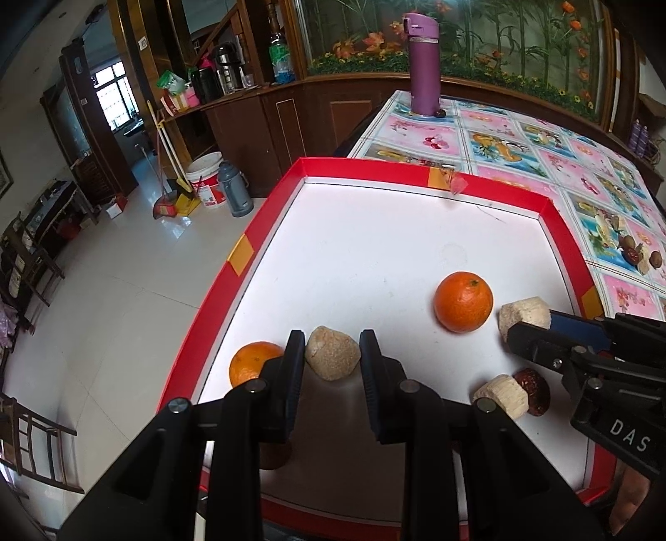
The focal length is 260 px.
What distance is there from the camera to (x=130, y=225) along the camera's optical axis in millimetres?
1837

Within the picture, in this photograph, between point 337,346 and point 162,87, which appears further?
point 162,87

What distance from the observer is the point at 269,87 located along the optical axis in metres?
1.066

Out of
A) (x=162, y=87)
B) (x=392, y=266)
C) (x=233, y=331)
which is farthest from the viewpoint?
(x=162, y=87)

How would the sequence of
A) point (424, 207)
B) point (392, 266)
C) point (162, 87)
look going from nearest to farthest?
1. point (392, 266)
2. point (424, 207)
3. point (162, 87)

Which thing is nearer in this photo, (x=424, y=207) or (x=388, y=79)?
(x=424, y=207)

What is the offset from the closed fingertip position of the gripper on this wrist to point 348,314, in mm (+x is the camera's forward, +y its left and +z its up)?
(19, -11, 11)

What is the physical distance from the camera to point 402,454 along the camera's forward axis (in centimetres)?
9.7

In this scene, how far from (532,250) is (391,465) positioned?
7.73 inches

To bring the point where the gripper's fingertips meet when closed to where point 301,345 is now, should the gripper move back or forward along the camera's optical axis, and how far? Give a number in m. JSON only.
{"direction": "back", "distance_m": 0.021}

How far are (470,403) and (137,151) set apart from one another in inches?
174.92

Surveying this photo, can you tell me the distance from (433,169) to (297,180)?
125mm

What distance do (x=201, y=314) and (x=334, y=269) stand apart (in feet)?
0.297

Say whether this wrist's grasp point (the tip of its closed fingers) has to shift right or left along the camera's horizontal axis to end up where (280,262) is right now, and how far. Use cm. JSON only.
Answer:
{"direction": "left", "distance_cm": 3.5}

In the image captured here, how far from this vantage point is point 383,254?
0.579 ft

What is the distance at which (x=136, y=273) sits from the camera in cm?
136.7

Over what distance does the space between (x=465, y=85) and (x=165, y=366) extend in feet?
6.246

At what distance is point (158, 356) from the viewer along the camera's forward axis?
96.7 cm

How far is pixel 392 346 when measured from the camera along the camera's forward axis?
134 mm

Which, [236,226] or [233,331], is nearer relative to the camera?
[233,331]

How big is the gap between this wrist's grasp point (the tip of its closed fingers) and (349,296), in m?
0.036

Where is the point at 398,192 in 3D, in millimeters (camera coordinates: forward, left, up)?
(224, -64, 76)

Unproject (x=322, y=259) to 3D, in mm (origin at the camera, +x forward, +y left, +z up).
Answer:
(179, 5, 10)

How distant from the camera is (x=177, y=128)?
1.374 m

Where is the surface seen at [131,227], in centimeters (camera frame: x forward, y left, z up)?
(180.1, 182.4, 42.8)

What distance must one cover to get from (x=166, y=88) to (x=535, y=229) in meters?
1.941

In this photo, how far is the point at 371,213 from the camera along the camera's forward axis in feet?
0.680
